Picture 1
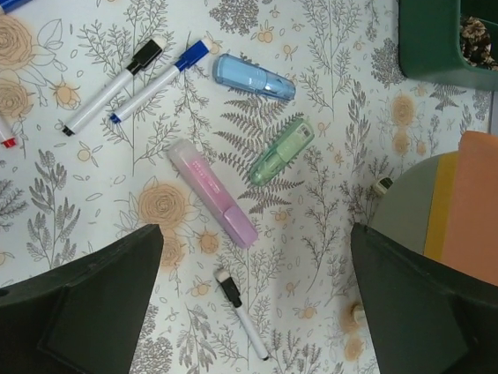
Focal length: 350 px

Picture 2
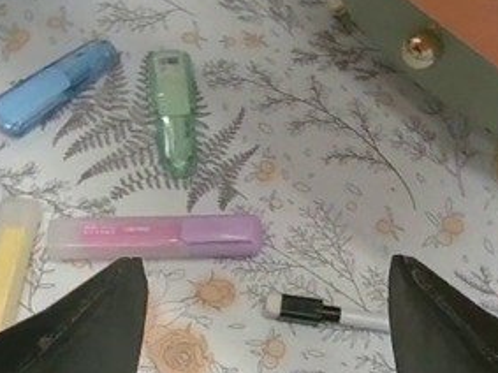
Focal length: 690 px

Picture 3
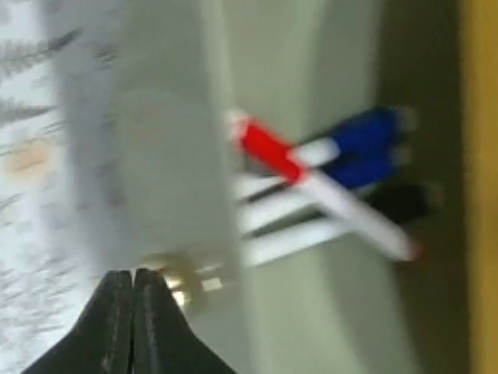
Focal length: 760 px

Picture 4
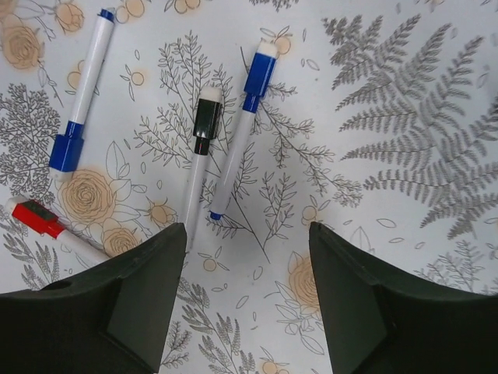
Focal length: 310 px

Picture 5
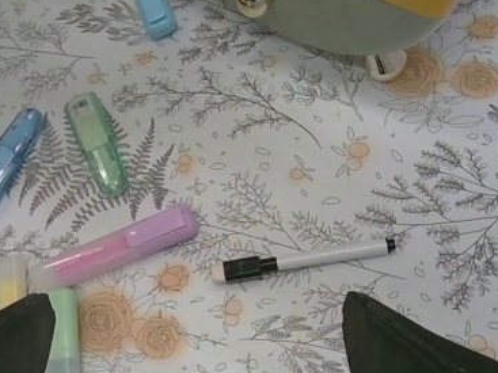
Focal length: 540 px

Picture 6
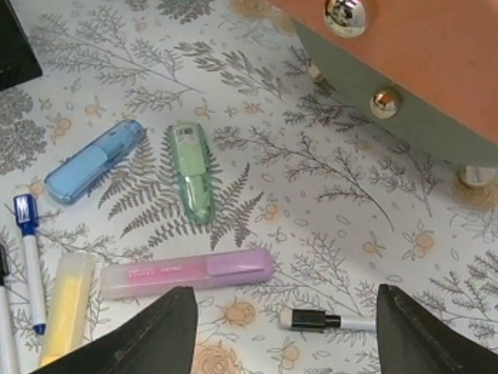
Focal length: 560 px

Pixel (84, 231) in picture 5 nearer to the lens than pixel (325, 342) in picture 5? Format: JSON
{"result": false}
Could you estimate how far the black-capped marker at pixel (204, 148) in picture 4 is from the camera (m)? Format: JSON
{"result_m": 0.189}
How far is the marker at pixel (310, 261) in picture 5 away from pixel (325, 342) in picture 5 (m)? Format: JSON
{"result_m": 0.050}
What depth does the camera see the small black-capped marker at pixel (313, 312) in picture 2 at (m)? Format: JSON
{"result_m": 0.373}
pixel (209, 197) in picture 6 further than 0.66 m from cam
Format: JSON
{"result": false}
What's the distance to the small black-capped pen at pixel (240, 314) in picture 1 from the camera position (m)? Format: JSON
{"result_m": 0.340}
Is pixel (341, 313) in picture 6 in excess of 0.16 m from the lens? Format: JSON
{"result": true}
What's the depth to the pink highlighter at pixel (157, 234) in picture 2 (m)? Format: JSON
{"result_m": 0.381}
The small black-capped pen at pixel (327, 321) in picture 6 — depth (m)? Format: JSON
{"result_m": 0.370}
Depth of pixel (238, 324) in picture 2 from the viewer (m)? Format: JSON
{"result_m": 0.379}
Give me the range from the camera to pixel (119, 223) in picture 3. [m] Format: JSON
{"result_m": 0.276}
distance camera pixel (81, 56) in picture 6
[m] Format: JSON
{"result_m": 0.498}
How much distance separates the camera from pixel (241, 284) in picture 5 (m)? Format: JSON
{"result_m": 0.337}
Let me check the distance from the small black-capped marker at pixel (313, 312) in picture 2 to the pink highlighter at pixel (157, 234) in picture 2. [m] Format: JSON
{"result_m": 0.095}
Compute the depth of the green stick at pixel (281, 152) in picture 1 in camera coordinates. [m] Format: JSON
{"result_m": 0.344}
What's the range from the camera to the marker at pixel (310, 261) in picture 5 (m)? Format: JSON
{"result_m": 0.329}
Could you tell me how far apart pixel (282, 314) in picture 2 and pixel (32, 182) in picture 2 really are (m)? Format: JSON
{"result_m": 0.165}
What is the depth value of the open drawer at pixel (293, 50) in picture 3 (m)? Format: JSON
{"result_m": 0.281}
